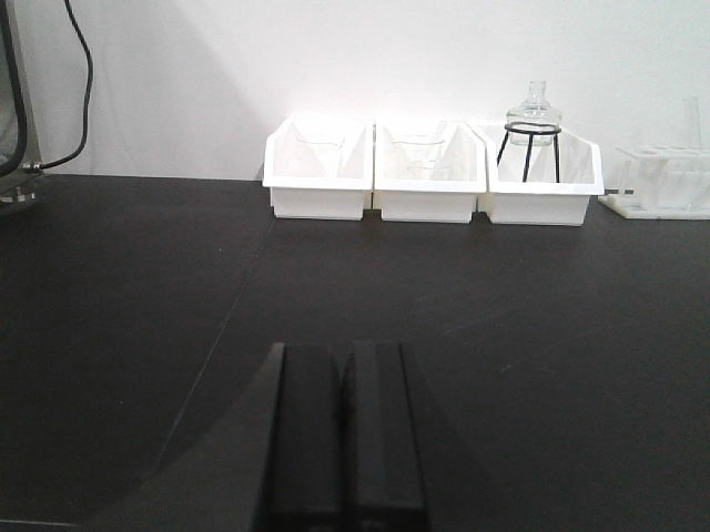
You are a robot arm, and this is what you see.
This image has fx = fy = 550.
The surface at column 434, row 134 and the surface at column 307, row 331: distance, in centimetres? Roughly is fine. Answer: Around 53 centimetres.
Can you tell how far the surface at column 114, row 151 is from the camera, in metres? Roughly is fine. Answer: About 0.97 metres from the camera.
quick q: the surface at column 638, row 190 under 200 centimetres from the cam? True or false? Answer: true
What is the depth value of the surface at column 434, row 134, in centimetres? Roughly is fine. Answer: About 92 centimetres.
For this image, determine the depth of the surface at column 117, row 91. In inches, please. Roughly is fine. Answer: It's about 37 inches away.
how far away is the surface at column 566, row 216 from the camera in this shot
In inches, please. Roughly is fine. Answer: The camera is 30 inches from the surface at column 566, row 216.
